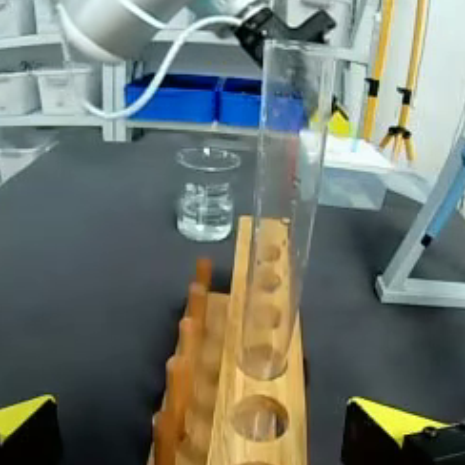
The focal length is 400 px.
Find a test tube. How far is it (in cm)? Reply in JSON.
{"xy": [300, 69], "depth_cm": 9.9}
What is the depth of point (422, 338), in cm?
30.1
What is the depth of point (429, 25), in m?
1.78
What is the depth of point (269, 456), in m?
0.13
